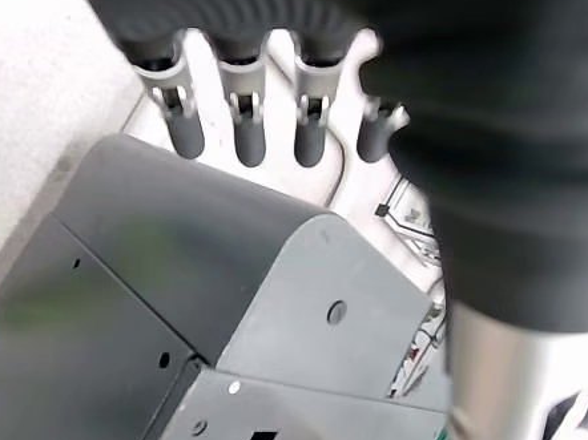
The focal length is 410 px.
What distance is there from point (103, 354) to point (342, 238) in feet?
0.691

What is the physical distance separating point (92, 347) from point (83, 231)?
0.148 m

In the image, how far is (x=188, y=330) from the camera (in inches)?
11.20

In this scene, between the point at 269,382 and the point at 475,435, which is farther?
the point at 269,382

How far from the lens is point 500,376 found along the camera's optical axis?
64 mm

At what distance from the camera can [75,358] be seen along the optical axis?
339mm

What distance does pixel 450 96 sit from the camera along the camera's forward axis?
0.056 m

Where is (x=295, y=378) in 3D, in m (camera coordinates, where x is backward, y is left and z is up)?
(-0.326, -0.001, -0.129)

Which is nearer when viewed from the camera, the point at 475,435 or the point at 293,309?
the point at 475,435

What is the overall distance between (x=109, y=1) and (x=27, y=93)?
1.821ft

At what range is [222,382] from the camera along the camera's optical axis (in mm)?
271

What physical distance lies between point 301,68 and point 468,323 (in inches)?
4.19

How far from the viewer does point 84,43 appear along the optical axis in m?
0.575

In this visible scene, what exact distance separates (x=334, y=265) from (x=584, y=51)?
0.281 m

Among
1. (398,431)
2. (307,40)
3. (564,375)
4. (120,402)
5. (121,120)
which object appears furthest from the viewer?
(121,120)

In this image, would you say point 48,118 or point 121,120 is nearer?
point 48,118

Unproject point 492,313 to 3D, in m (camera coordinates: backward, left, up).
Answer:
(-0.061, -0.030, -0.014)

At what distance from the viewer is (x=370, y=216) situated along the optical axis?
1.179m

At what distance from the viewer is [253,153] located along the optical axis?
0.184 m

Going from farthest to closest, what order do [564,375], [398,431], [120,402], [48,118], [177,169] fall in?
[48,118], [398,431], [177,169], [120,402], [564,375]

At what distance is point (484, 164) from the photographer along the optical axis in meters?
0.055

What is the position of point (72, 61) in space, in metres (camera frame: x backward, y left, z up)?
(-0.570, 0.284, 0.199)

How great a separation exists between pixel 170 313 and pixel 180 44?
228mm
